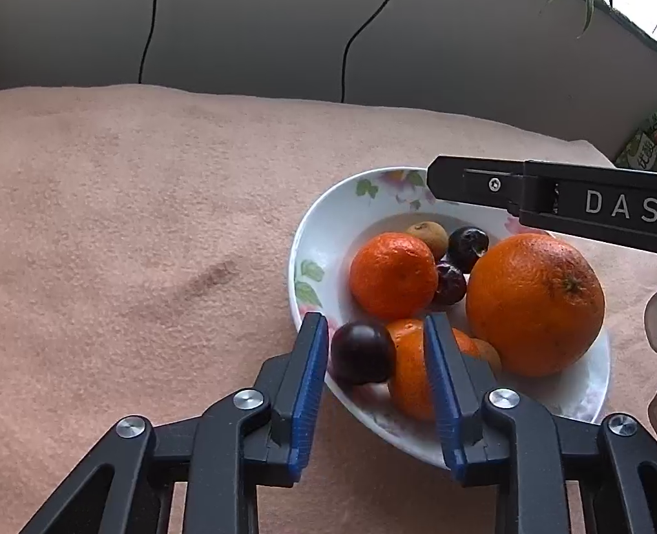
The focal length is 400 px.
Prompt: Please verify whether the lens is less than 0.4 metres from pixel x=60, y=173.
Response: yes

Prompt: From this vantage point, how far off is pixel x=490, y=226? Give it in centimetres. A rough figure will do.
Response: around 23 centimetres

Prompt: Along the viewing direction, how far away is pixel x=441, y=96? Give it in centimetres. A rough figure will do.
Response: around 48 centimetres

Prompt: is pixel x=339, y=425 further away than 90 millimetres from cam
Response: yes

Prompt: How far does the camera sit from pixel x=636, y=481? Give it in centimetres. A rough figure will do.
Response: around 5 centimetres

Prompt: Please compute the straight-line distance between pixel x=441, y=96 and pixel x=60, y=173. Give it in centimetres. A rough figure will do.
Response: around 46 centimetres

